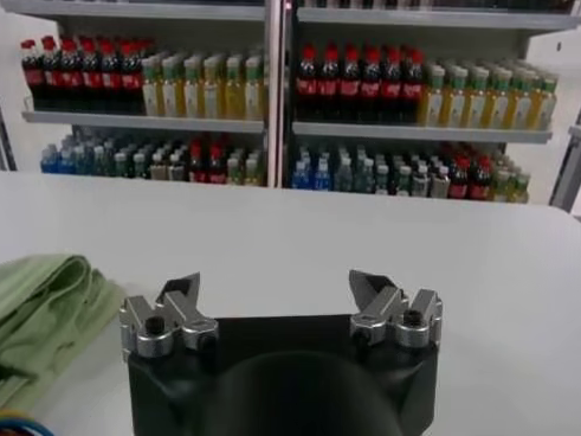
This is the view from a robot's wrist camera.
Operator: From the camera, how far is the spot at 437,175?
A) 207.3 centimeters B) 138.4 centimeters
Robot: B) 138.4 centimeters
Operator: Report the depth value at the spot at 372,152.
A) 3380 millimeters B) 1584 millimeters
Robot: B) 1584 millimeters
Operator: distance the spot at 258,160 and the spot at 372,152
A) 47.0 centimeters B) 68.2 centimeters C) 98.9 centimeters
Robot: A) 47.0 centimeters
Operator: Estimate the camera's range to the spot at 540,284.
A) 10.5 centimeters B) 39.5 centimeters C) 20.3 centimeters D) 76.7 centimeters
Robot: B) 39.5 centimeters
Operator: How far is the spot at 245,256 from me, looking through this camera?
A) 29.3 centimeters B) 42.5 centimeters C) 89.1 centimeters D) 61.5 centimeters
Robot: B) 42.5 centimeters
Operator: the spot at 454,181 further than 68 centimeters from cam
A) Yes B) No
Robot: A) Yes
